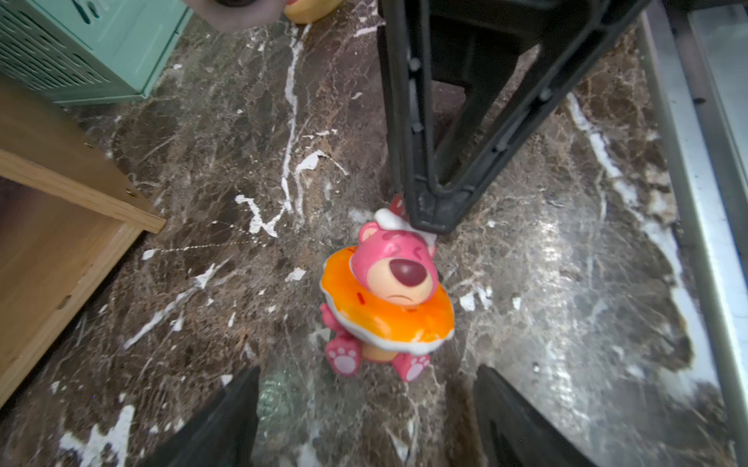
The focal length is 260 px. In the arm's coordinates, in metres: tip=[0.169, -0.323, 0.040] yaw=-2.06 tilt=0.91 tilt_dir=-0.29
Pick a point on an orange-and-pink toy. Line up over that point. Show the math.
Orange-and-pink toy: at (388, 312)
Going straight down, the gripper lands at: (382, 374)
Gap right in the picture ≈ 0.011 m
Gap up in the picture ≈ 0.020 m
Picture right, in the arm's axes = (cos(yaw), sin(yaw)) = (cos(-2.06), sin(-2.06)) = (-0.470, -0.883)
Picture up, in the arm's axes = (-sin(yaw), cos(yaw)) = (0.883, -0.470)
Move = gap right · picture right + gap up · picture up = 0.011 · (-0.470, -0.883) + 0.020 · (0.883, -0.470) = (0.012, -0.019) m
New position = tip + move = (0.169, -0.323) + (0.012, -0.019) = (0.181, -0.342) m
Length of the move = √(0.012² + (-0.019)²) = 0.022 m
Lined up to begin with (within 0.02 m)? 0.022 ≥ 0.02, so no
